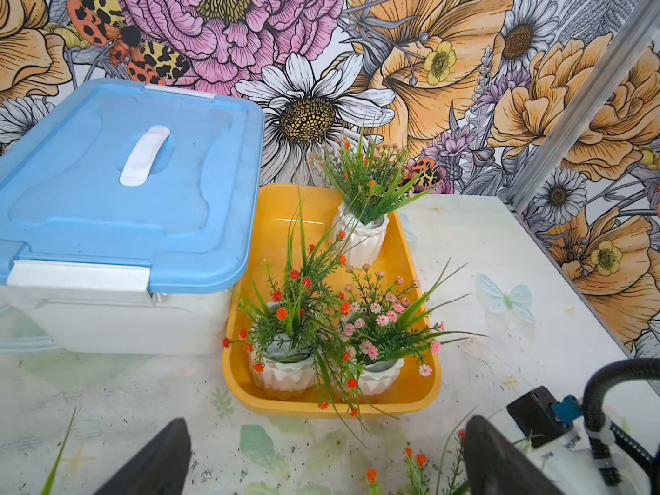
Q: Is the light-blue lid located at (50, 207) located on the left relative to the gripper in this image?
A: Yes.
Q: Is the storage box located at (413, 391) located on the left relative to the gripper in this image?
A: No.
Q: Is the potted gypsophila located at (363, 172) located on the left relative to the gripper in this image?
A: No.
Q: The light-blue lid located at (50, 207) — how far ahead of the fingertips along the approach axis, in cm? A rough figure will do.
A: 20 cm.
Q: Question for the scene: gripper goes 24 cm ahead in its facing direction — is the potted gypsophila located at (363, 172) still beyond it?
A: Yes.
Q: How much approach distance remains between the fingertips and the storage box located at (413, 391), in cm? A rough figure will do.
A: 20 cm.
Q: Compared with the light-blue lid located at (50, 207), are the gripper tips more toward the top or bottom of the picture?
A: Bottom.
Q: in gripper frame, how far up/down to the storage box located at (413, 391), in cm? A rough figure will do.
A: 21 cm down.
